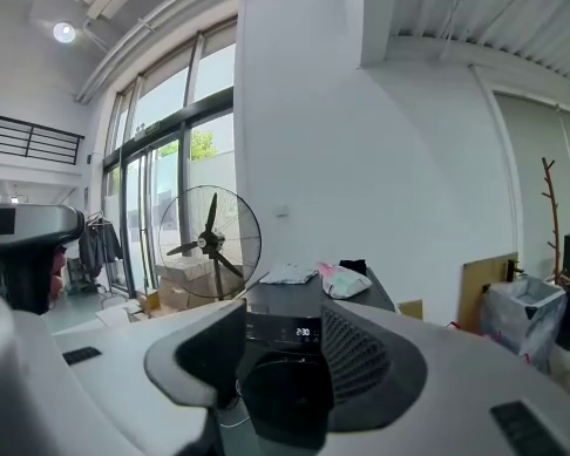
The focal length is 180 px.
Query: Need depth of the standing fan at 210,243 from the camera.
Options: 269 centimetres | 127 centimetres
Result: 127 centimetres
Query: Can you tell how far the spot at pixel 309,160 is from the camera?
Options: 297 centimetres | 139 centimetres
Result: 139 centimetres
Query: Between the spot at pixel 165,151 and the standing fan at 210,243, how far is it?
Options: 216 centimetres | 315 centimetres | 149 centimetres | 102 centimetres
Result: 216 centimetres
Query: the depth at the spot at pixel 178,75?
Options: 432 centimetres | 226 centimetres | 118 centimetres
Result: 226 centimetres
